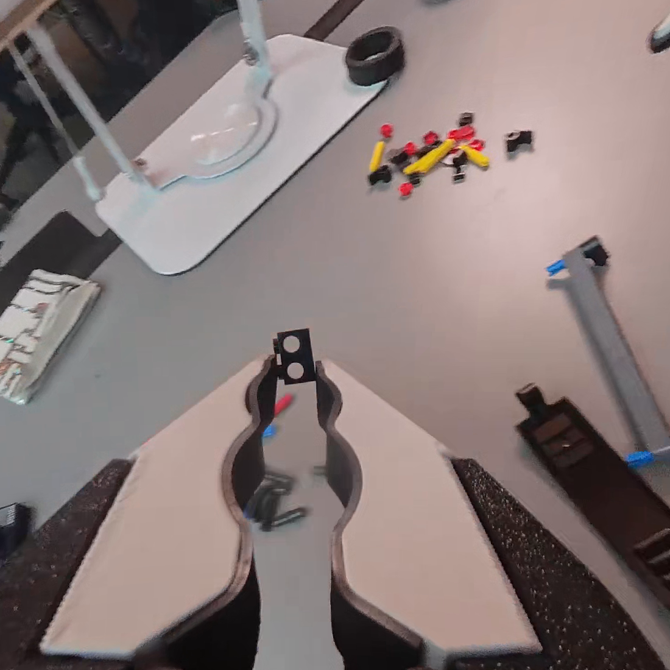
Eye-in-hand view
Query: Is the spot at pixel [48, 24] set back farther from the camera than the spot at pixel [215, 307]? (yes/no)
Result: yes
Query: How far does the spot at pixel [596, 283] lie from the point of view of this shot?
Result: 22.5 cm
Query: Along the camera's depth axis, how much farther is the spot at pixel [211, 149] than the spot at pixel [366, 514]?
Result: 31.8 cm
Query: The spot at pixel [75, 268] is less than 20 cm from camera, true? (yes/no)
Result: no
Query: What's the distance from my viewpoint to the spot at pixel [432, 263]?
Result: 27.8 cm
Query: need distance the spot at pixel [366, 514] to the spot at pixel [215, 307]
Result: 25.5 cm
